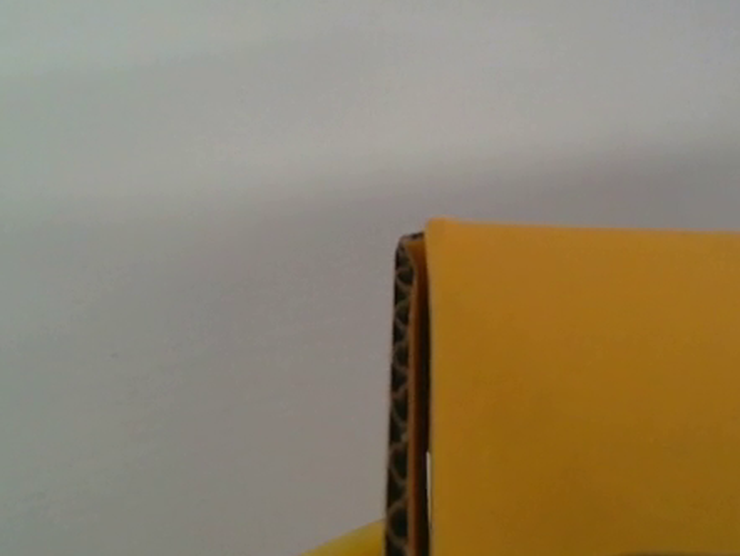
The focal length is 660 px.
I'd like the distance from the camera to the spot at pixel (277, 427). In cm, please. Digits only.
20.5
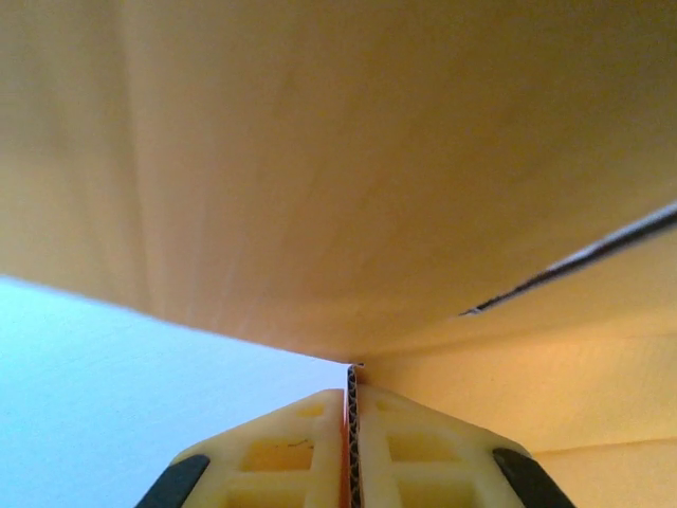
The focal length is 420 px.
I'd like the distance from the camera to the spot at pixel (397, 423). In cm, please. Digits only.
7.1
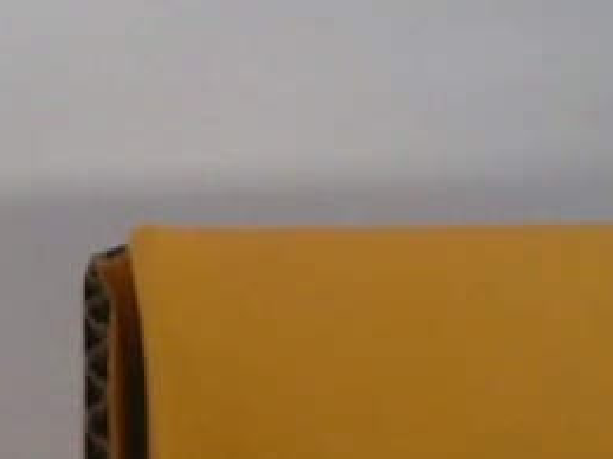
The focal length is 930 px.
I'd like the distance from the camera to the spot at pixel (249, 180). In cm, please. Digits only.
33.9
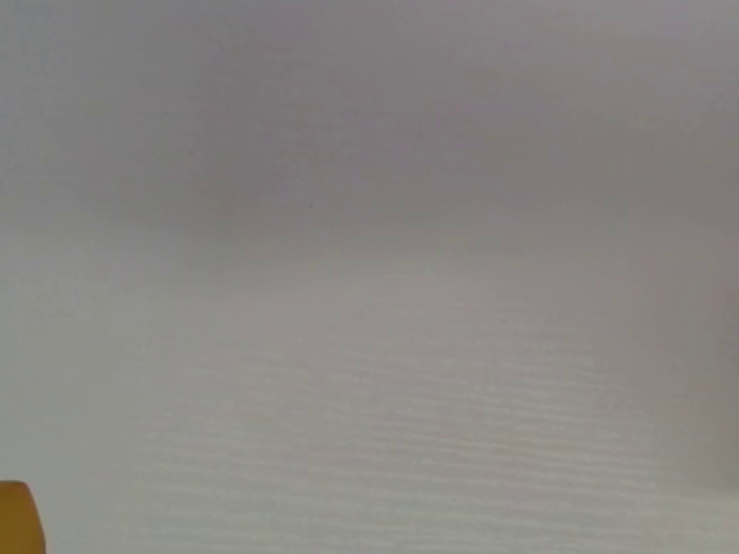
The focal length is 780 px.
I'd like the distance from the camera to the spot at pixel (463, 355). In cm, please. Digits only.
22.0
